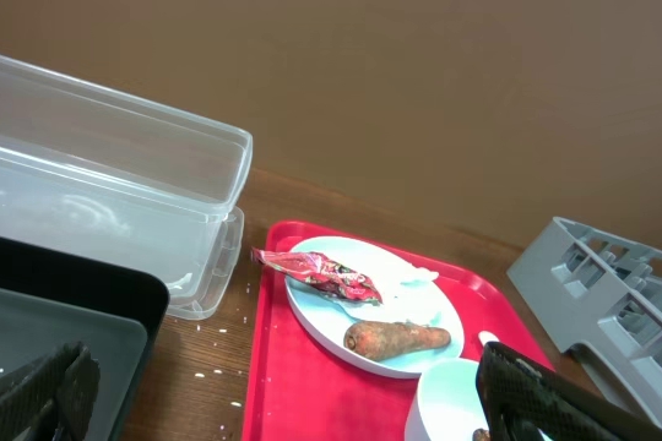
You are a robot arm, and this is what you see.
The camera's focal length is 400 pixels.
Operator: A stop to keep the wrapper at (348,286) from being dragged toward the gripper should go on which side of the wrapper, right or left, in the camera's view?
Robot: left
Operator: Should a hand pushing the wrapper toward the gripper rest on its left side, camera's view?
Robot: no
